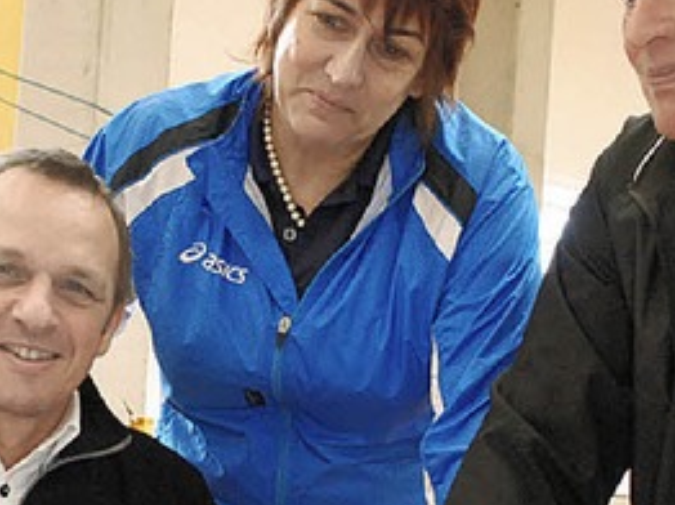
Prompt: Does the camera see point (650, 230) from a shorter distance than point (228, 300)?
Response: yes

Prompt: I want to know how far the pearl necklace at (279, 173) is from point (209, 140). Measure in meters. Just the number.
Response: 0.08

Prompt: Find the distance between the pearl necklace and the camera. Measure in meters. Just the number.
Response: 3.00

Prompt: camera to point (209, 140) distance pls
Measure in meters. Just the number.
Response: 3.00

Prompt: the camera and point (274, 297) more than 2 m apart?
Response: yes

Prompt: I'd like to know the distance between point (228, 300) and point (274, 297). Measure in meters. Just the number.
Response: 0.05

